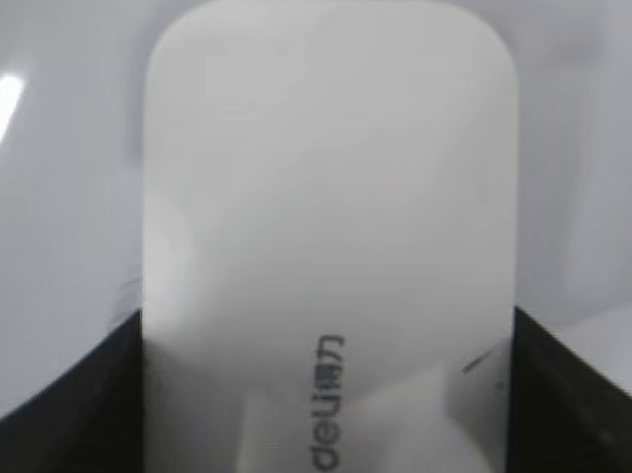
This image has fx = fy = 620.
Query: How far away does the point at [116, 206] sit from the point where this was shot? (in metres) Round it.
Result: 0.14 m
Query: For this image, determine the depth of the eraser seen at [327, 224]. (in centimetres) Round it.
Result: 10 cm
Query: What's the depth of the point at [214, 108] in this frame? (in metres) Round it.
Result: 0.10 m
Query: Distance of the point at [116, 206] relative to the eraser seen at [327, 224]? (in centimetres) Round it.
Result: 6 cm
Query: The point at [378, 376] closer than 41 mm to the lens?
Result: Nope
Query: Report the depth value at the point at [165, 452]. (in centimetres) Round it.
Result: 10 cm
